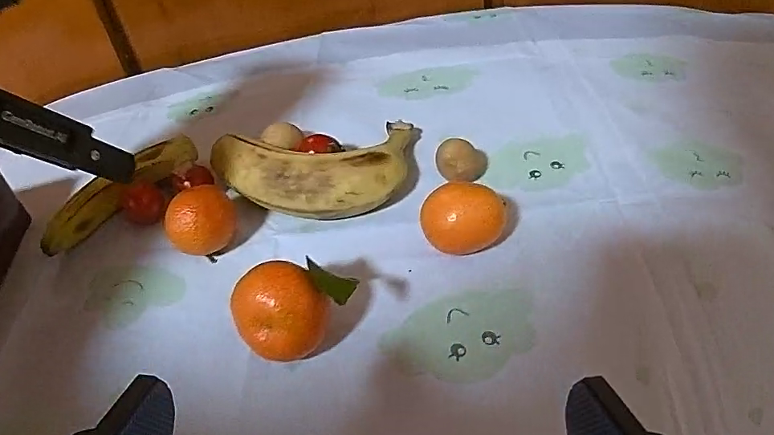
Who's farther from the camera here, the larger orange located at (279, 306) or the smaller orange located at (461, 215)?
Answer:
smaller orange
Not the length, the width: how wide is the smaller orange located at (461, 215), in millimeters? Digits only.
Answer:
40
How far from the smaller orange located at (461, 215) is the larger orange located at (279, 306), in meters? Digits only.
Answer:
0.090
